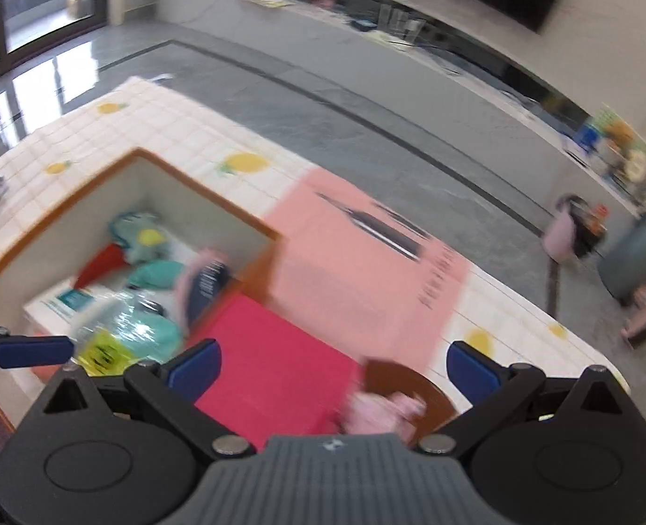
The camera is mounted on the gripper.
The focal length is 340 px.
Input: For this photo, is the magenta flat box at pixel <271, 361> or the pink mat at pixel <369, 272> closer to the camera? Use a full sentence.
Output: The magenta flat box at pixel <271, 361> and the pink mat at pixel <369, 272> differ in depth, and the closer of them is the magenta flat box.
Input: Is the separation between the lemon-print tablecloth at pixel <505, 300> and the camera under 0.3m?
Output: no
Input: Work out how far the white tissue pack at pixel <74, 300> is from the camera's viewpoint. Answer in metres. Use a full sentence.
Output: The image puts the white tissue pack at pixel <74, 300> at a depth of 0.300m.
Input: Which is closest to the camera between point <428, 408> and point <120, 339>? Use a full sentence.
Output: In the comparison between point <428, 408> and point <120, 339>, the closer to the camera is point <120, 339>.
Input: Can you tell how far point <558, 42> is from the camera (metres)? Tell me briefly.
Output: Point <558, 42> appears at a camera distance of 1.065m.
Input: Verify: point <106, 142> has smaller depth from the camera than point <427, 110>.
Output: yes
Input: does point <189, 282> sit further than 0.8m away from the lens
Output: no
